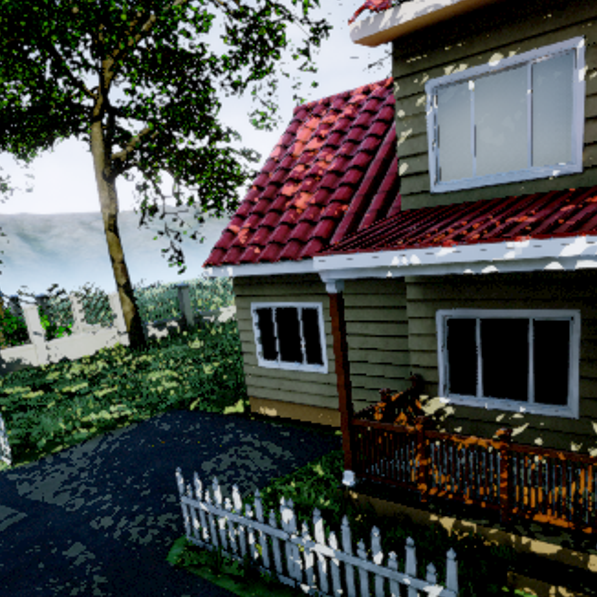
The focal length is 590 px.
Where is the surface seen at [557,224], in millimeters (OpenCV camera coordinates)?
(2450, -656, 5652)

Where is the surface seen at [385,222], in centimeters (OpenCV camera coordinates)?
(119, -96, 819)

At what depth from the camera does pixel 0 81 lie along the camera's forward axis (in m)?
18.5

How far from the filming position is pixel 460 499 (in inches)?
258

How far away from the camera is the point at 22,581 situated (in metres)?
6.97

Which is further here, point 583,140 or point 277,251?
point 277,251

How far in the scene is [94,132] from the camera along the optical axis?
20967 millimetres

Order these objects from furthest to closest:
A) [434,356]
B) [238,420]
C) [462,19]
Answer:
[238,420] → [434,356] → [462,19]

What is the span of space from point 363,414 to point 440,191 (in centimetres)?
322

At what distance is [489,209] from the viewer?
7.21m

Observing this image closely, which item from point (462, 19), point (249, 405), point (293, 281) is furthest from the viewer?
point (249, 405)

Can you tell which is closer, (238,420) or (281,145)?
(238,420)

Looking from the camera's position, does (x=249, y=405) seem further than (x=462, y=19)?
Yes

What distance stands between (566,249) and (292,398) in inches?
307

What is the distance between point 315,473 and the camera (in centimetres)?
899

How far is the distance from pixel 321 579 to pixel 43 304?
2569 cm

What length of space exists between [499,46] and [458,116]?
873 millimetres

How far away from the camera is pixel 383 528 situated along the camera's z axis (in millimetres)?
7108

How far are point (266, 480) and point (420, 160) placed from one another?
208 inches

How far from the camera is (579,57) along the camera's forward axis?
6.95 metres

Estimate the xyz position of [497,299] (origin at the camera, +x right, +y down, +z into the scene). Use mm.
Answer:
(2677, 60, 7902)

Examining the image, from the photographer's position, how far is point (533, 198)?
23.3 ft

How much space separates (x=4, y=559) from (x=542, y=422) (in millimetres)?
7531
